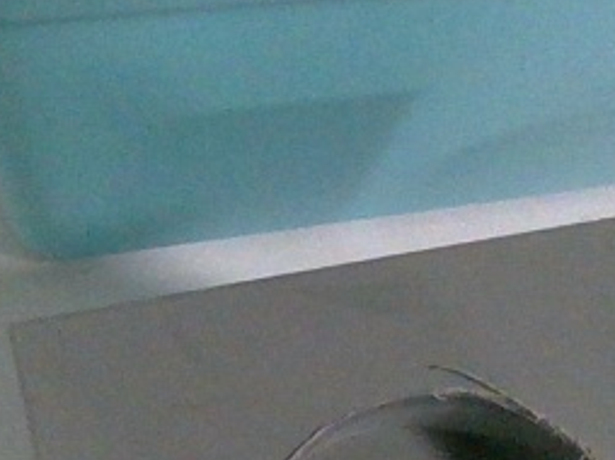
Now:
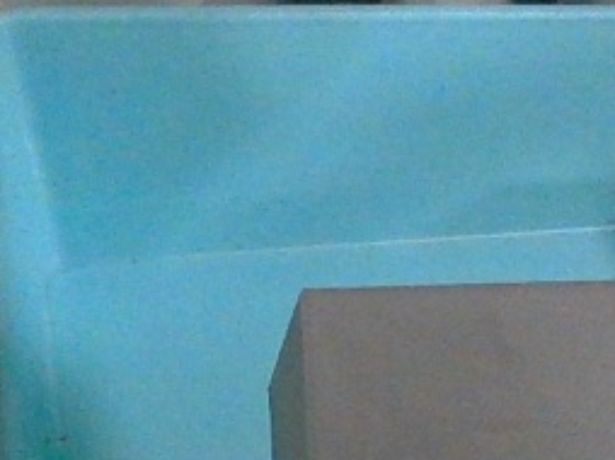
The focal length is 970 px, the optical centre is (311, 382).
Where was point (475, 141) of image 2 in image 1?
out of view
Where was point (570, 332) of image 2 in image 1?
moved
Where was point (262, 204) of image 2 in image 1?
out of view
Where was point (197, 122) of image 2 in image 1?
out of view
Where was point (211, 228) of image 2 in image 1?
out of view
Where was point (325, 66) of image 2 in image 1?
out of view
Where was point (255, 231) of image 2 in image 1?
out of view
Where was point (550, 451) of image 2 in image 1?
moved
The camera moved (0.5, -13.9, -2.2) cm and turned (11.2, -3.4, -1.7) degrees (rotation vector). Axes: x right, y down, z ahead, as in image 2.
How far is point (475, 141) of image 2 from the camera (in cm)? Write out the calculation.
Match in image 1: out of view, so can't triangulate
Depth ~ 31.7 cm
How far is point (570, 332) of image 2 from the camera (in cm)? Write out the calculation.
Match in image 1: it moved, so can't triangulate
Depth ~ 9.9 cm
